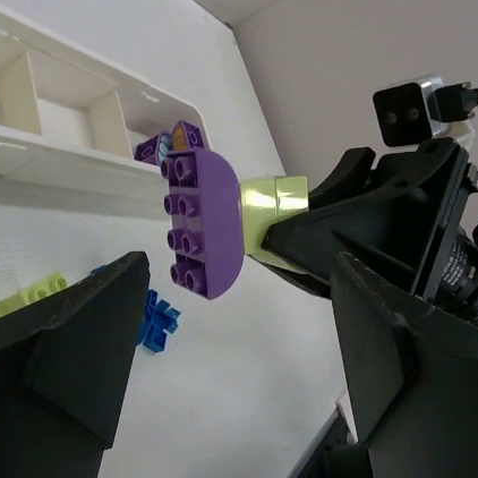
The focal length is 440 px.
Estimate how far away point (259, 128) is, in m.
0.803
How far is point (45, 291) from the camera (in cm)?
25.5
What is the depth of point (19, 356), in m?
0.069
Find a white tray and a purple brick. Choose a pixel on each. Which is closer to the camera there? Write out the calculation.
White tray: at (57, 116), depth ≈ 36.9 cm
Purple brick: at (205, 240), depth ≈ 18.0 cm
Compare the depths: 18.0 < 36.9
Answer: purple brick
